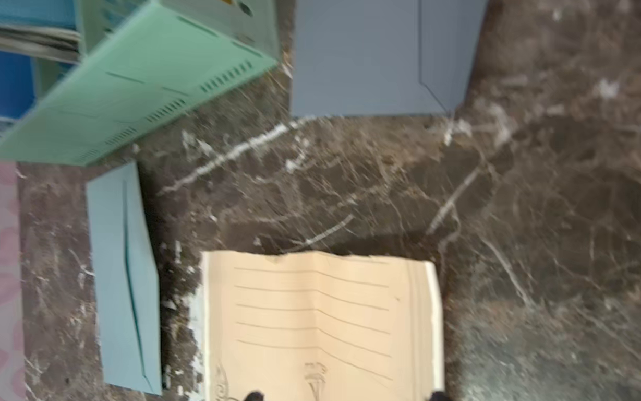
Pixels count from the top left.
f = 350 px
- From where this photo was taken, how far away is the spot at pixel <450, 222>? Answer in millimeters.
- 184 mm.
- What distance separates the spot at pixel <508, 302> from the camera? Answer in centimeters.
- Estimated at 16.7 cm.
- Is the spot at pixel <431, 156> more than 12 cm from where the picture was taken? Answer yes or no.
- Yes.
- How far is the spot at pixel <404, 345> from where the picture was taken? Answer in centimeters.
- Somewhere near 17.5 cm.
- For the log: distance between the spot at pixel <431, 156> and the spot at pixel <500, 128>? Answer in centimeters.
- Just about 3.7 cm.
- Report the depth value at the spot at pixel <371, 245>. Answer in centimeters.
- Roughly 21.3 cm.
